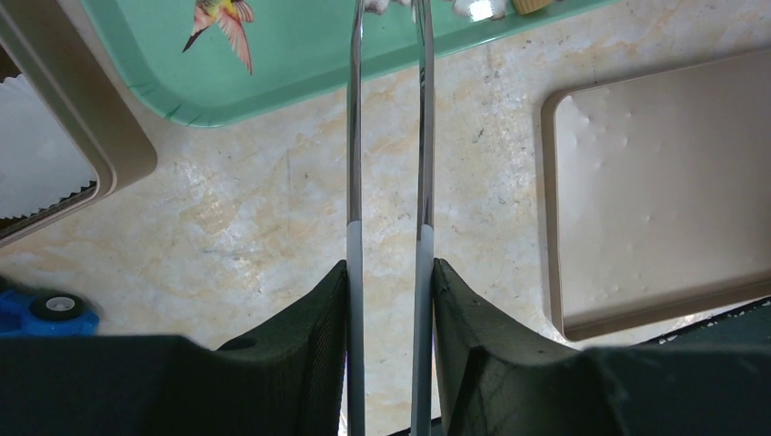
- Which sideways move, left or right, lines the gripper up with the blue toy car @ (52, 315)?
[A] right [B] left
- B
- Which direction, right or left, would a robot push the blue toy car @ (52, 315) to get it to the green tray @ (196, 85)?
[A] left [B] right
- B
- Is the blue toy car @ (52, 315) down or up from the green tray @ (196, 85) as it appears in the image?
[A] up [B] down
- B
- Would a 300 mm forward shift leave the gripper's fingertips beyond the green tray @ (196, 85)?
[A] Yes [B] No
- A
